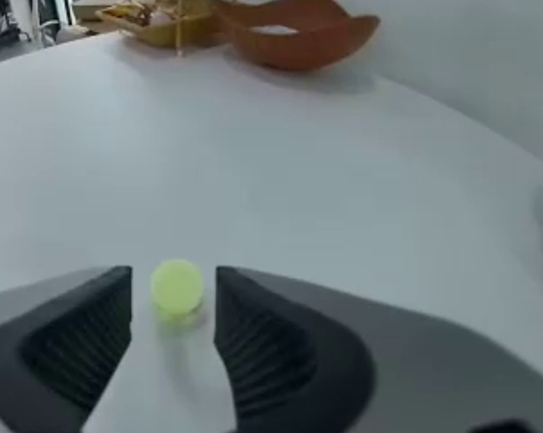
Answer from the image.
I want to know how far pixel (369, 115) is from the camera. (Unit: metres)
Roughly 0.307 metres.
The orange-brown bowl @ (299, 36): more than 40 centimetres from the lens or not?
No
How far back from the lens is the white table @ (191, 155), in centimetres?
About 21.5 centimetres from the camera.
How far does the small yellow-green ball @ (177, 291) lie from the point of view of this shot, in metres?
It's about 0.116 metres away.
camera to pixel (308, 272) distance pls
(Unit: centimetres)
Around 17.2 centimetres.
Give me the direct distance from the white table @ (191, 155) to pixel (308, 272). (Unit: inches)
Just about 5.0 inches.
